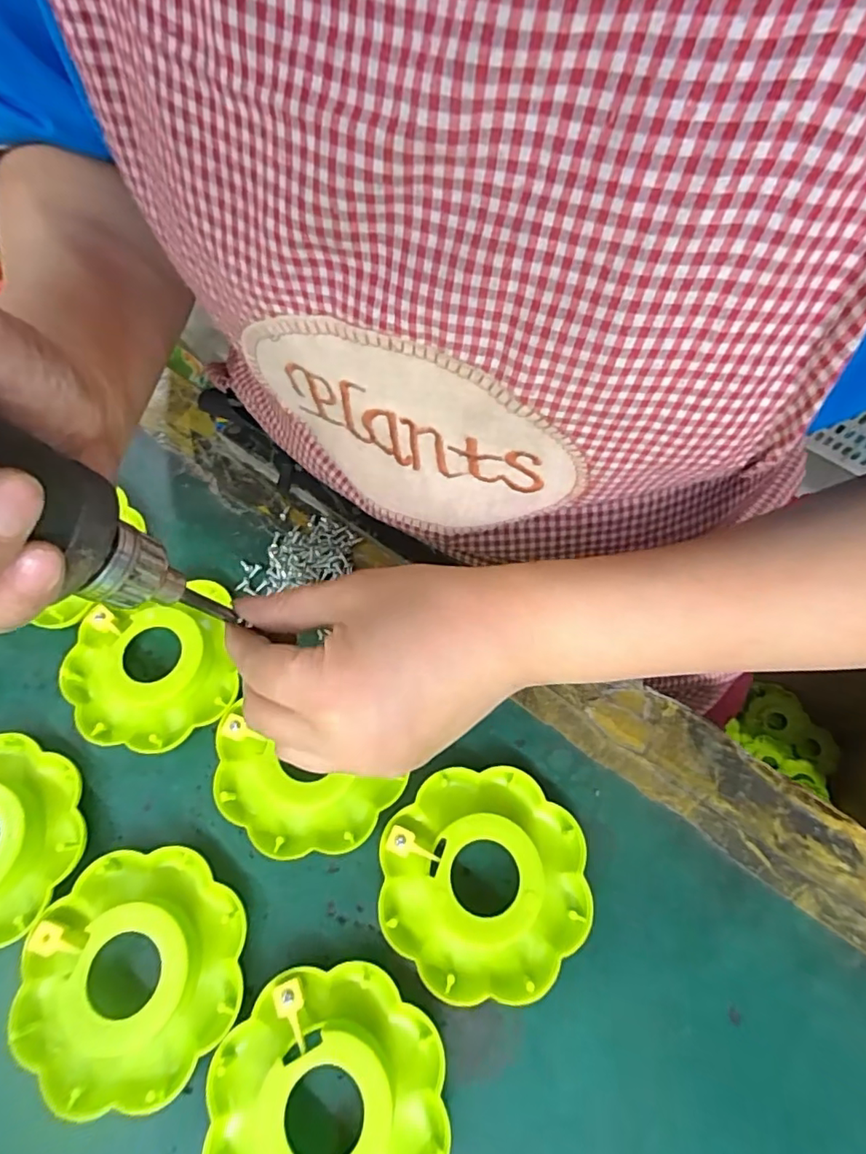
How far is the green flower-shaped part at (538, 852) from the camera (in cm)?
23.1
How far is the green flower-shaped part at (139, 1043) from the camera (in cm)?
21.6
